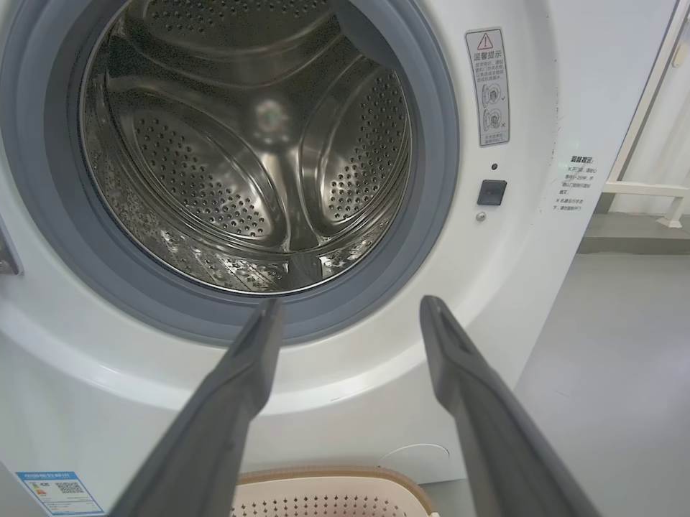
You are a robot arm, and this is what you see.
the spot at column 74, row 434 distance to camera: 353 mm.
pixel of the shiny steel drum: column 236, row 158
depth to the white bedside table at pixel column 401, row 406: Not in this picture.
